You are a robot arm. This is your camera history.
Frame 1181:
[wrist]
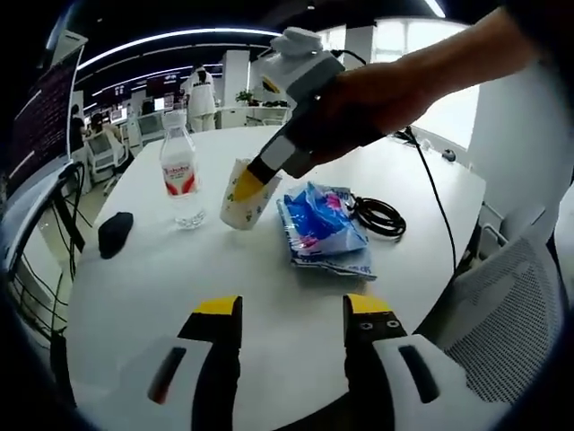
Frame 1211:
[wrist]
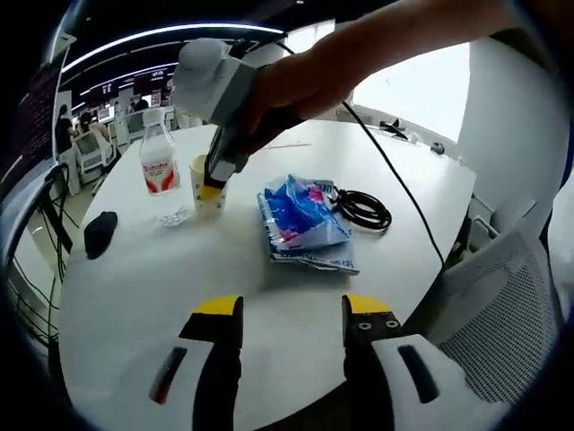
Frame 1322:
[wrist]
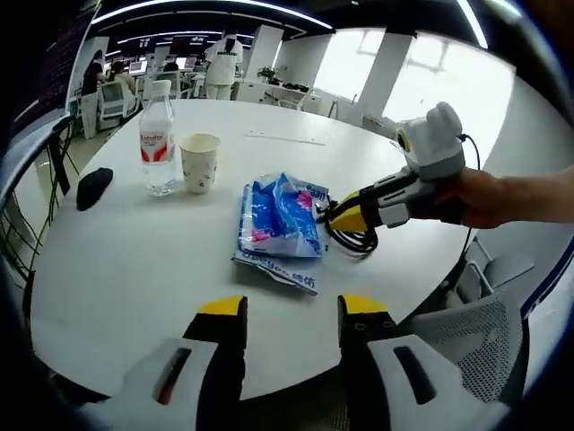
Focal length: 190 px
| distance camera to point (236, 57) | 193.4 centimeters |
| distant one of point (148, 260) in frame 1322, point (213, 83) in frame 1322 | point (213, 83) in frame 1322 |
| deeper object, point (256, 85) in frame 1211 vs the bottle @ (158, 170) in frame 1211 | the bottle @ (158, 170) in frame 1211 |
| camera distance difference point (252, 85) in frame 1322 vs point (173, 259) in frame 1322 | 247.9 centimeters |
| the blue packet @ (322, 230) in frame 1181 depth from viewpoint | 24.7 centimeters |
